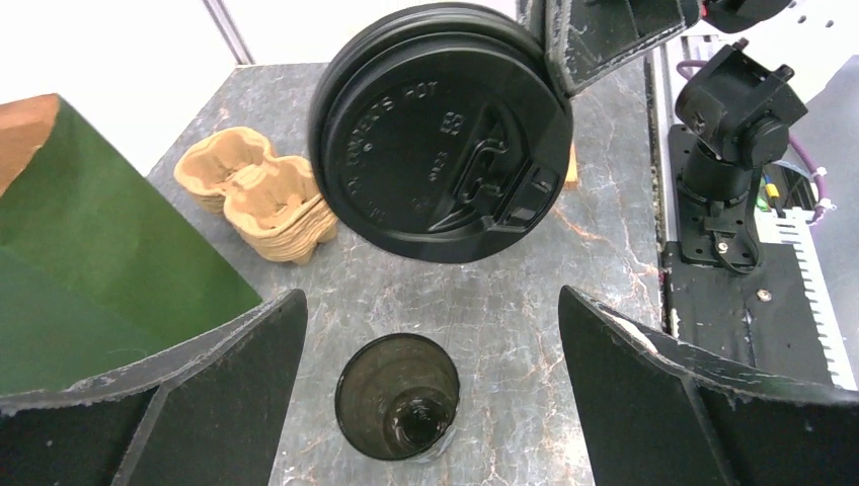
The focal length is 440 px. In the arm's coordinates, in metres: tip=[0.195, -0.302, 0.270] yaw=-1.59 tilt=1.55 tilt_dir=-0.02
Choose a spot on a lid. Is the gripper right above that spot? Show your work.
Lid: pixel (441, 132)
Spot straight below the gripper: (500, 464)
Offset right in the picture ~ 0.013 m (as if seen from straight overhead; perspective puts the point's pixel left of the landing spot)
Offset up in the picture ~ 0.028 m
Picture right, in the arm's axes = (cos(yaw), sin(yaw)) = (cos(-1.59), sin(-1.59)) = (-0.019, -1.000)
Picture up, in the arm's axes = (-sin(yaw), cos(yaw)) = (1.000, -0.019)
Move = offset right * picture right + offset up * picture up = 0.013 * (-0.019, -1.000) + 0.028 * (1.000, -0.019) = (0.028, -0.014) m
New position = tip + move = (0.195, -0.302) + (0.028, -0.014) = (0.223, -0.316) m
Distance to move = sqrt(0.028**2 + (-0.014)**2) = 0.031 m
Lined up (within 0.02 m)? 0.031 >= 0.02, so no
